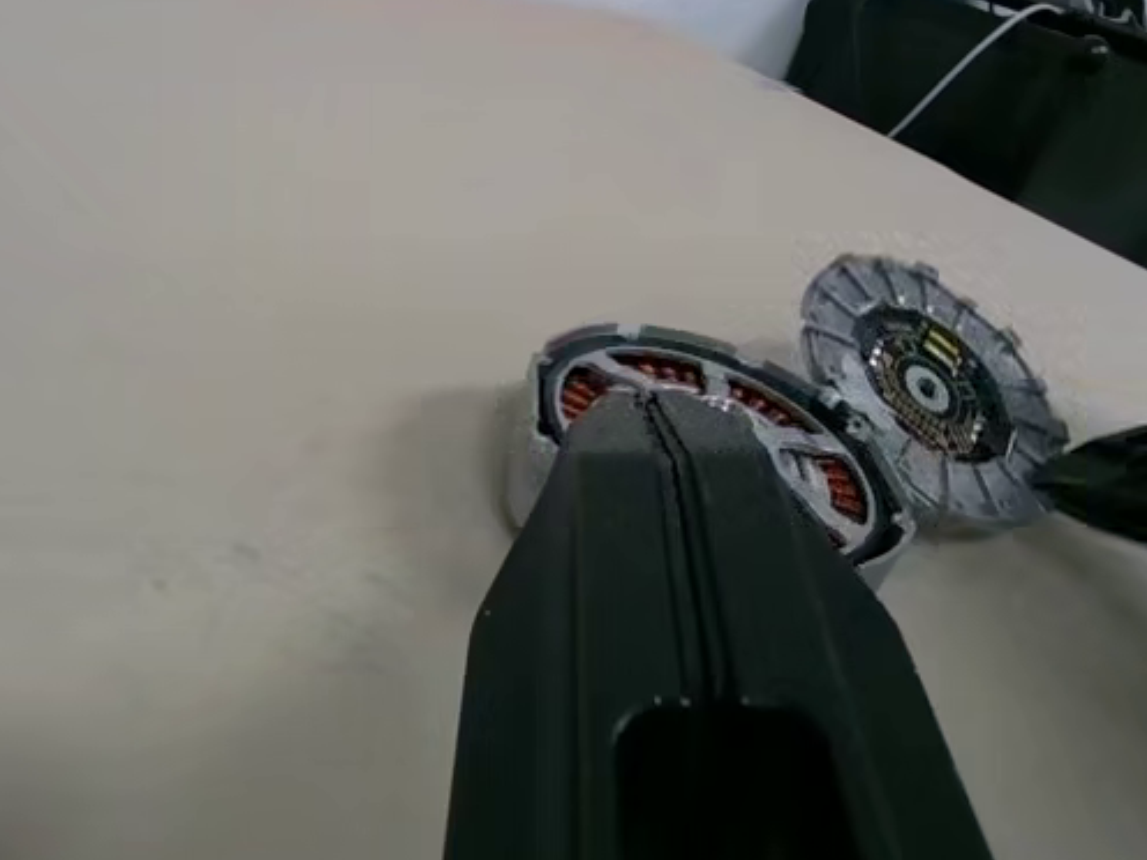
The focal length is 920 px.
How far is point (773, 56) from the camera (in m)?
0.935
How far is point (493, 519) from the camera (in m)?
0.203
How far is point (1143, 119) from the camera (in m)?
0.810
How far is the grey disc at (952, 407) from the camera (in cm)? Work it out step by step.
Actual size: about 9.2 cm
Endpoints: (841, 259), (1034, 516)
Size in pixels = sqrt((1034 - 841)^2 + (516 - 259)^2) = 321 px
Distance = focal length * actual size / size in pixels = 920 * 9.2 / 321 = 26.4 cm
